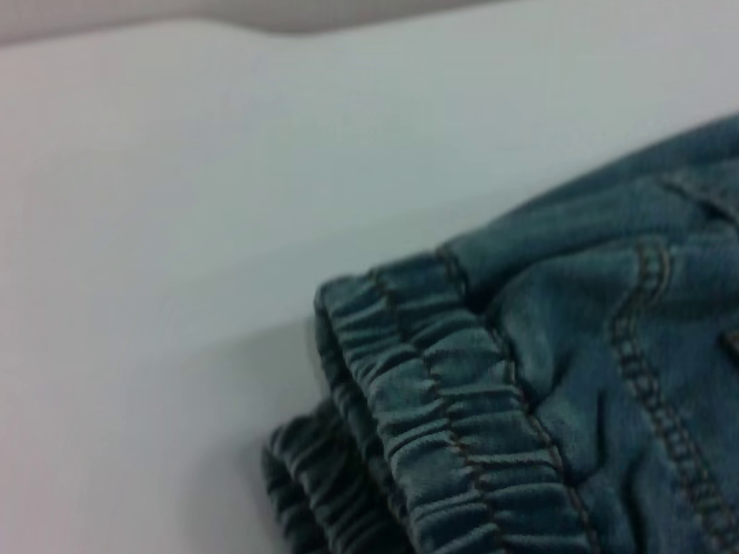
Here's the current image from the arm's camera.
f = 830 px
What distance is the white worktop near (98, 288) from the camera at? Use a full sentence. The camera is separated from the white worktop near (98, 288) by 276 mm.
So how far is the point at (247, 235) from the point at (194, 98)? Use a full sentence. The direct distance between the point at (247, 235) and the point at (194, 98) works out to 71 mm.
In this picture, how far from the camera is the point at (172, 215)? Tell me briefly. The point at (172, 215) is at a depth of 294 mm.
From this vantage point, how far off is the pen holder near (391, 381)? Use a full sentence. This image doesn't seem to have a pen holder in it.
